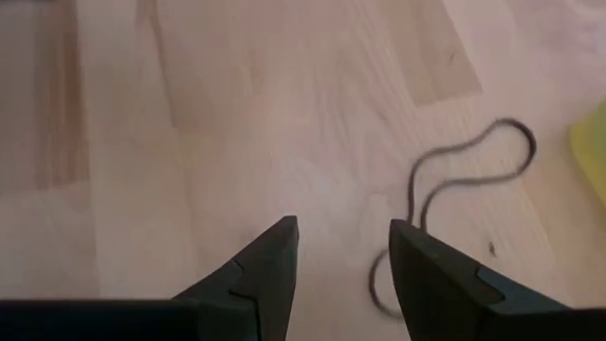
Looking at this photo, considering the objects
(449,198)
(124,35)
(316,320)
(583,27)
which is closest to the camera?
(316,320)

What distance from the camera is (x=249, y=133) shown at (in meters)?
0.194

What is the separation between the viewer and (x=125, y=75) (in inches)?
7.94

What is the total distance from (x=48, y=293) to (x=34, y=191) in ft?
0.172

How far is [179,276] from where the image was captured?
0.168 metres

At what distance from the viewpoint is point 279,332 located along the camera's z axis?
3.10 inches

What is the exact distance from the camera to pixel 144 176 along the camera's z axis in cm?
18.4

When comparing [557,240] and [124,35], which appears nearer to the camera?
[557,240]

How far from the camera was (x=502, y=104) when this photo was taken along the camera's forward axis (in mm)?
208

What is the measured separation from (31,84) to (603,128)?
1.047 feet

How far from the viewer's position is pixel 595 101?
0.695ft

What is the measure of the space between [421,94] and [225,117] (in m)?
0.119

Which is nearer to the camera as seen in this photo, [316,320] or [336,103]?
[316,320]

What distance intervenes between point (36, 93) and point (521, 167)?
0.283 meters

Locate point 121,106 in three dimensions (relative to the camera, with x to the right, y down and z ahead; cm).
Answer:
(-10.2, -3.6, 19.5)

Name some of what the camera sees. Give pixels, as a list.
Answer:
- dark band (470, 181)

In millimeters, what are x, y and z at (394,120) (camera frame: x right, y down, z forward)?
(55, -30, 201)

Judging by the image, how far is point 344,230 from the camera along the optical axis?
179 millimetres
